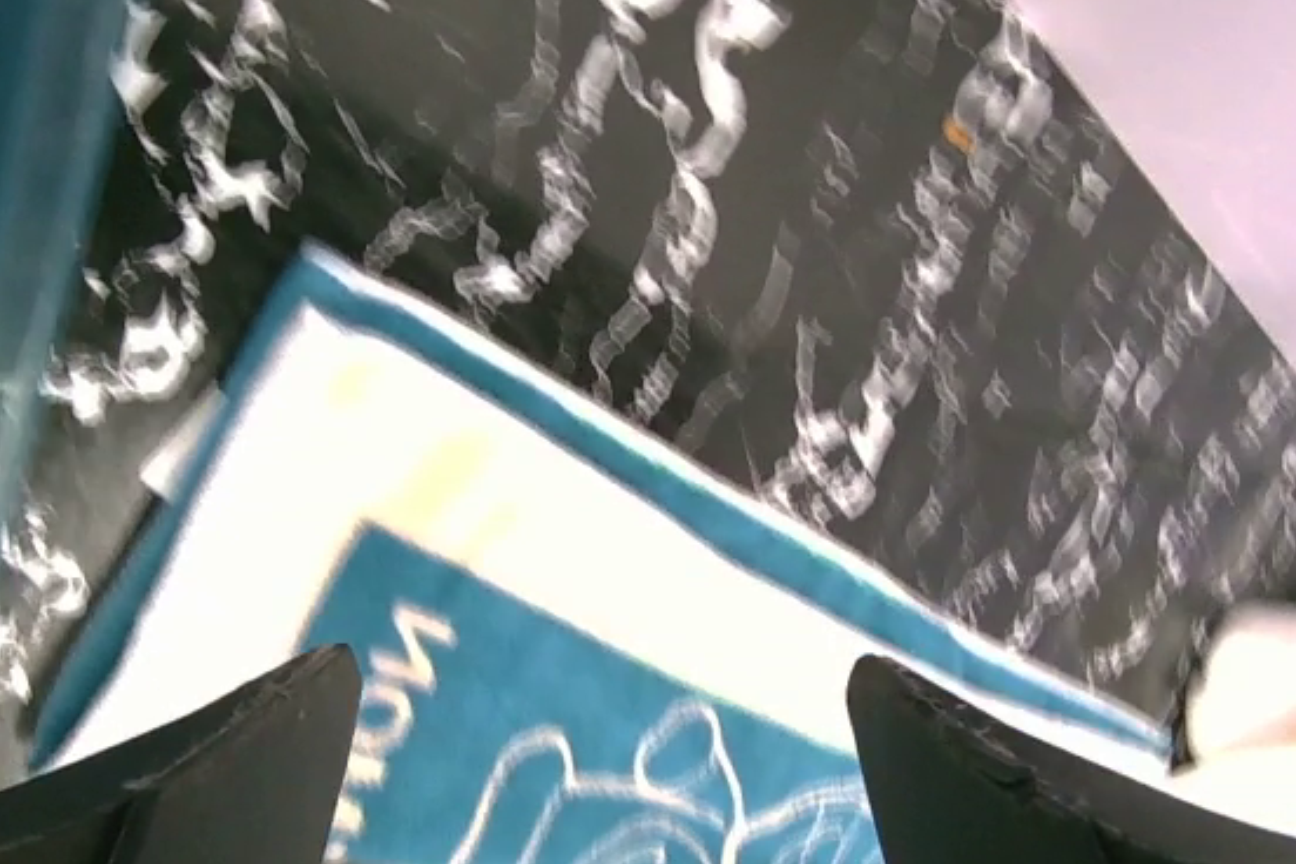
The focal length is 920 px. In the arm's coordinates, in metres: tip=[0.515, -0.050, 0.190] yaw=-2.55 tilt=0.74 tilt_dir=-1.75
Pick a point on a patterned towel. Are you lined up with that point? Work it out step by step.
Patterned towel: pixel (606, 646)
Spot straight below the gripper: (316, 448)
Gap right in the image ≈ 0.105 m
Gap up in the image ≈ -0.095 m
Image right, in the arm's axes = (cos(yaw), sin(yaw)) = (cos(-2.55), sin(-2.55)) = (-0.830, -0.558)
Image up, in the arm's axes = (-sin(yaw), cos(yaw)) = (0.558, -0.830)
Move = gap right * image right + gap up * image up = 0.105 * (-0.830, -0.558) + (-0.095) * (0.558, -0.830) = (-0.140, 0.020) m
Goal = tip + move = (0.515, -0.050) + (-0.140, 0.020) = (0.375, -0.030) m
Length of the move = sqrt((-0.140)^2 + 0.020^2) = 0.141 m
Lined up (within 0.02 m)? 0.141 >= 0.02, so no
